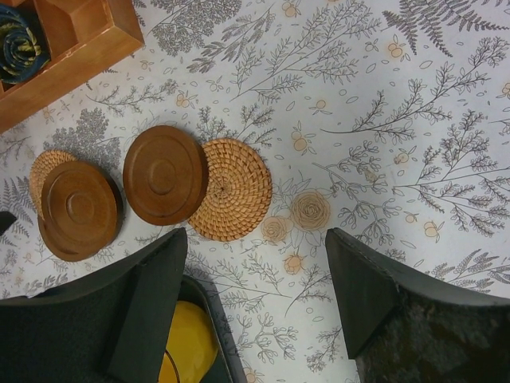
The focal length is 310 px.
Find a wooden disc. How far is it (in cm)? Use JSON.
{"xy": [165, 163], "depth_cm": 34.0}
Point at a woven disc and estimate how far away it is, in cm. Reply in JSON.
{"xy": [234, 207], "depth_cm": 32.3}
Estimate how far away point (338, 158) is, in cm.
29.4
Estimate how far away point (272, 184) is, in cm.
31.5
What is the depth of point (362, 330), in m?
0.097
